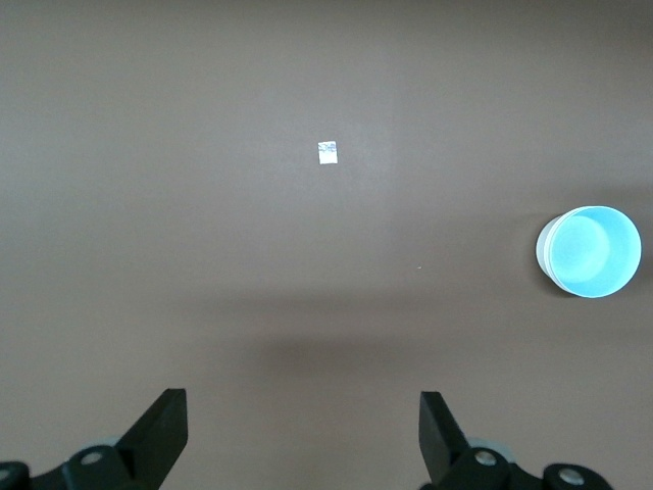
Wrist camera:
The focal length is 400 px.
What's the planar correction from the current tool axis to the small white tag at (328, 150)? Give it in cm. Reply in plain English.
Aligning the claw with the small white tag at (328, 150) in the tool frame takes 0.7 centimetres to the right and 16.5 centimetres up.
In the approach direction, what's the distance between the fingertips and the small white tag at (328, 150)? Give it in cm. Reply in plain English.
Depth-wise, along the approach, the small white tag at (328, 150) lies in front of the fingers by 40.1 centimetres.
